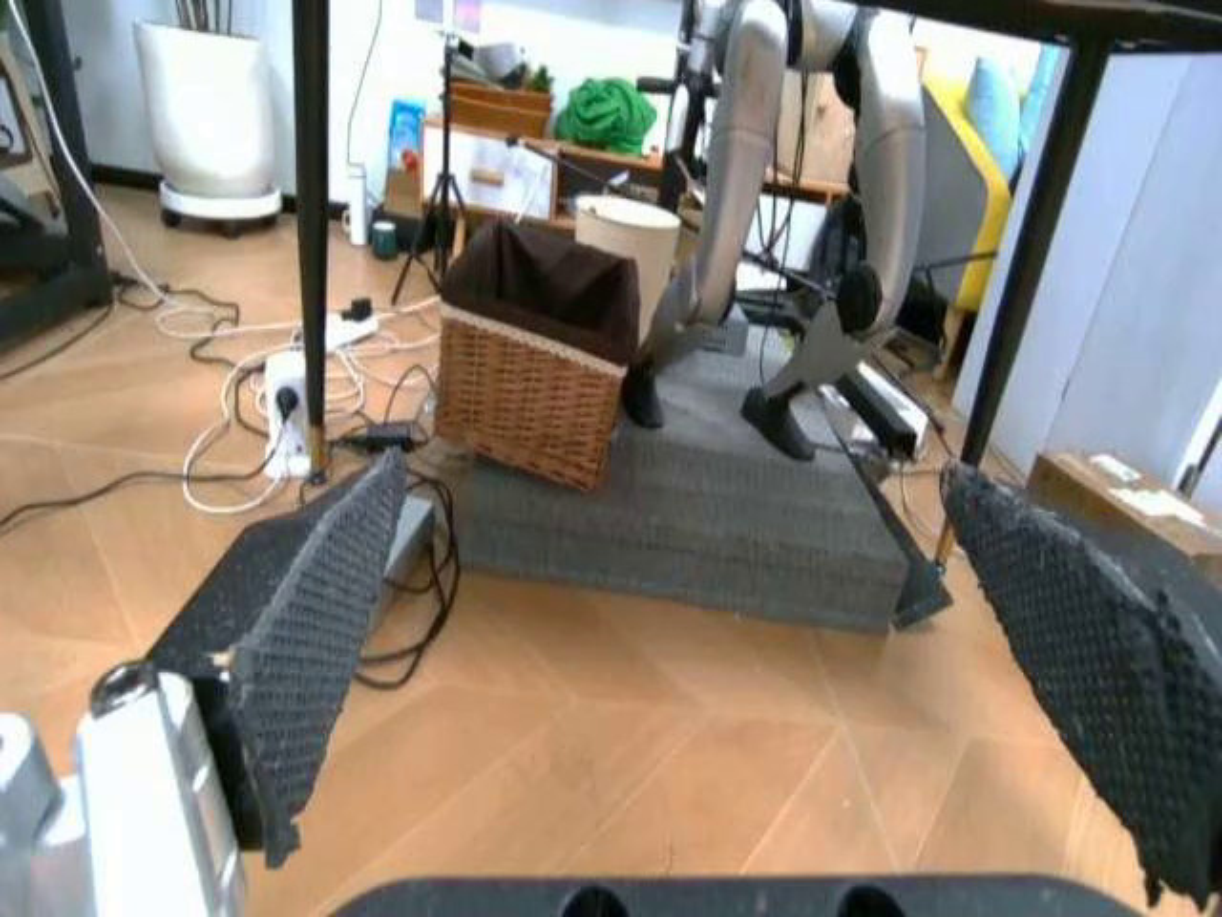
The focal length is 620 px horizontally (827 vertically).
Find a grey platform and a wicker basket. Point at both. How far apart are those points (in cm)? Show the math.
Grey platform: at (701, 516), depth ≈ 106.1 cm
Wicker basket: at (527, 400), depth ≈ 101.3 cm
Gap in the image plane ≈ 32.6 cm
Depth gap = 106.1 - 101.3 = 4.8 cm
Distance = sqrt(gap in the image plane^2 + depth gap^2) = sqrt(32.6^2 + 4.8^2) = 33.0 cm
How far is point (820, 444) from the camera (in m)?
1.348
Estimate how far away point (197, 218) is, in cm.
216.7
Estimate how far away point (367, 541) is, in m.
0.104
